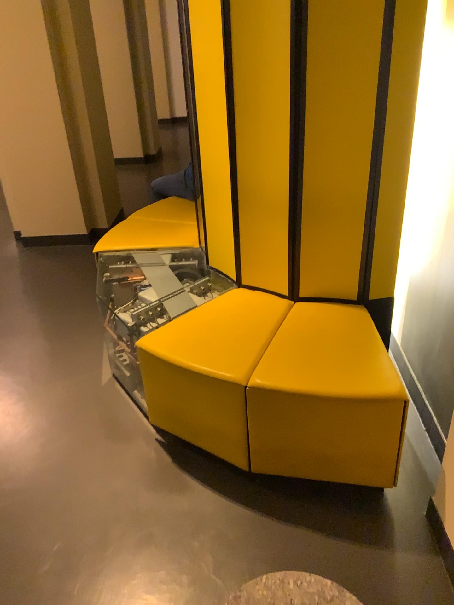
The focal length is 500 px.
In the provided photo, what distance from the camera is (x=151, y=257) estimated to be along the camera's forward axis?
2.69 metres

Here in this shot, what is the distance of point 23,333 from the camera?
2980 millimetres

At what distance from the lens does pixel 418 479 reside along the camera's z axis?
1893 mm

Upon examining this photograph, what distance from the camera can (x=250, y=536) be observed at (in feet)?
5.62

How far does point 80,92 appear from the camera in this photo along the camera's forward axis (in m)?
3.73

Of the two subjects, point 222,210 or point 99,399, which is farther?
point 99,399

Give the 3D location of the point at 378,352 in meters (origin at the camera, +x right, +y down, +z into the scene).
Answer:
(0.54, 0.20, 1.77)

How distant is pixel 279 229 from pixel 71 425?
4.16 feet

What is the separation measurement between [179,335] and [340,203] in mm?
801

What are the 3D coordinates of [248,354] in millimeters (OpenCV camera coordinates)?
(80, 211, 1808)

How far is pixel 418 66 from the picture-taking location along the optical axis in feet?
6.35

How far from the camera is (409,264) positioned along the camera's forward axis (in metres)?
2.28

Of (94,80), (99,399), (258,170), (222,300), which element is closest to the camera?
(258,170)

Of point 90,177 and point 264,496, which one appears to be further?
point 90,177

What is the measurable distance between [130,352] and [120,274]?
555 mm

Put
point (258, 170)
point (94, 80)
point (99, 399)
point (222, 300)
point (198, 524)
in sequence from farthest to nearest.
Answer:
1. point (94, 80)
2. point (99, 399)
3. point (222, 300)
4. point (258, 170)
5. point (198, 524)

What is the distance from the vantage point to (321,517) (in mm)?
1774

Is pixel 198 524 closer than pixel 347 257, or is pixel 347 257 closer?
pixel 198 524

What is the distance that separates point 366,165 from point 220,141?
0.64m

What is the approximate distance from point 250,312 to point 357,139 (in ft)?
2.53

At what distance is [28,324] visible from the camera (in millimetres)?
3074

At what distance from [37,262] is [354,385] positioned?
301 cm

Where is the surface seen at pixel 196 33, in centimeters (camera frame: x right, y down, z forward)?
(-12, -103, 196)
